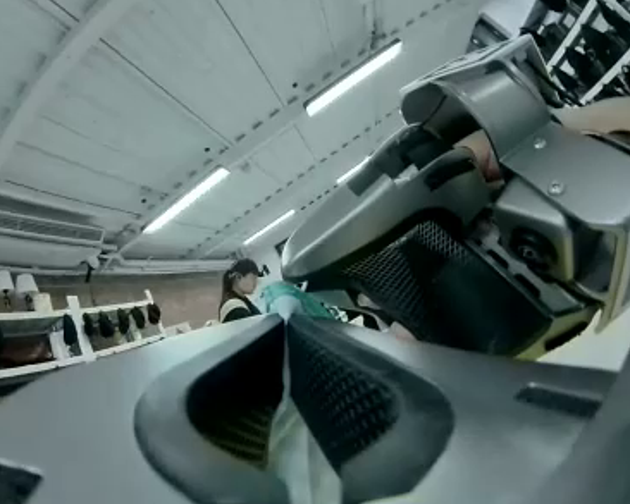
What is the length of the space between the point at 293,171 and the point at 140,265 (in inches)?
111.16

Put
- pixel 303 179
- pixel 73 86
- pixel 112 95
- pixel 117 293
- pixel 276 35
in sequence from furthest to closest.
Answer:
pixel 303 179
pixel 117 293
pixel 276 35
pixel 112 95
pixel 73 86

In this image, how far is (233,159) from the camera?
2.67m

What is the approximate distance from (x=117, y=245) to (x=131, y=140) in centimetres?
174.9

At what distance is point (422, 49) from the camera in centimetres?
280.6

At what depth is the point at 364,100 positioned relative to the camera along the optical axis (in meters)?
3.33

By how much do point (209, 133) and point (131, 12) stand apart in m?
1.42

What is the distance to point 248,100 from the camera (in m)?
2.19

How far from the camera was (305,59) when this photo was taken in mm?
2059

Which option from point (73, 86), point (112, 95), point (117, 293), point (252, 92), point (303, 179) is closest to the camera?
point (73, 86)

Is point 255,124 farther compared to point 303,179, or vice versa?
point 303,179

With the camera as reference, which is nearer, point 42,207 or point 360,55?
point 42,207

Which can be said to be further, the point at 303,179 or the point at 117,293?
the point at 303,179

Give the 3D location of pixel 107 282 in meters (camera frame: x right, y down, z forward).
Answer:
(-2.743, 0.551, 2.942)

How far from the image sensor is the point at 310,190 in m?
5.01

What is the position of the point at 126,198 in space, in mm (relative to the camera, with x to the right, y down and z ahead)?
(-2112, -518, 2443)

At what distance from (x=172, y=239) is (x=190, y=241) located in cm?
46.1

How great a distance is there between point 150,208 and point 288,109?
83.95 inches

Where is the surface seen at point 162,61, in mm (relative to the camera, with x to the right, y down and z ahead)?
(-1063, -1305, 1309)

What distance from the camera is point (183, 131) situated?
6.800ft

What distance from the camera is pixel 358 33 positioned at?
6.780 ft

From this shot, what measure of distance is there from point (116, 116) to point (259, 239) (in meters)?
3.85

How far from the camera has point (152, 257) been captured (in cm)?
410.6
